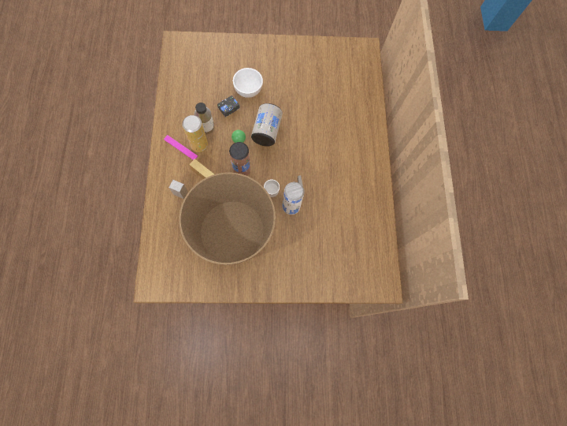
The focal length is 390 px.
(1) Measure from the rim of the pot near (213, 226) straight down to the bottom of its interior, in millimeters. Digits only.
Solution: 145
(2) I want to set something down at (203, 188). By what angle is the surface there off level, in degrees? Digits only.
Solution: 80
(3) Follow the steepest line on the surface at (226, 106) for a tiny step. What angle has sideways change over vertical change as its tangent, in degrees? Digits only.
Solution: 89
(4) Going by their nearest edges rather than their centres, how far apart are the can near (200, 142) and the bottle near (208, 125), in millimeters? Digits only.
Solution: 13
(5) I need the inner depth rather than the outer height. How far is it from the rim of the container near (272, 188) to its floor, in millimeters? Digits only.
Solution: 23
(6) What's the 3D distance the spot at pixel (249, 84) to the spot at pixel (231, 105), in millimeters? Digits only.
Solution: 105
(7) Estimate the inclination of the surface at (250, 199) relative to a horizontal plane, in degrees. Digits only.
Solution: 79
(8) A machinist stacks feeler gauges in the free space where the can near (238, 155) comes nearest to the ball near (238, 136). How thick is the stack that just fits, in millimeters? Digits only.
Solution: 52
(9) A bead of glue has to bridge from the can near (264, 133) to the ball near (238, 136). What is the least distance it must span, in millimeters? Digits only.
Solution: 19
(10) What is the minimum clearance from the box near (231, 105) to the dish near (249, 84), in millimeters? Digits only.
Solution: 22
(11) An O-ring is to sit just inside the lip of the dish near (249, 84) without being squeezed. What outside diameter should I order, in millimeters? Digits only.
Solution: 88
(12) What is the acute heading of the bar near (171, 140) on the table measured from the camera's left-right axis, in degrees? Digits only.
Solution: 35
